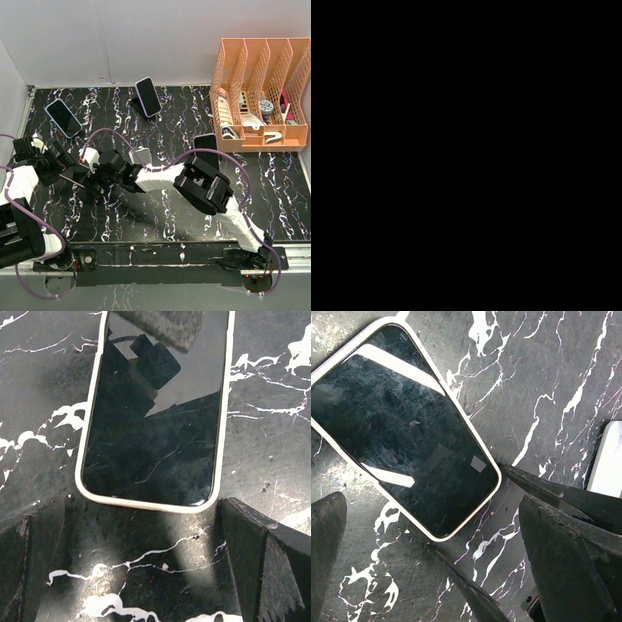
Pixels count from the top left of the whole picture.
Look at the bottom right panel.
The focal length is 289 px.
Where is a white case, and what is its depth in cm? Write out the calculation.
Pixel: (399, 429)
Edge pixels: (362, 473), (448, 389)
Size in the image = sqrt((448 - 362)^2 + (473 - 389)^2) = 120 px
True size: about 7.8 cm
Distance = focal length * true size / size in the image = 289 * 7.8 / 120 = 18.8 cm
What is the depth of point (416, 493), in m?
0.204
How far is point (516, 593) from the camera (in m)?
0.325
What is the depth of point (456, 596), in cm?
27.4
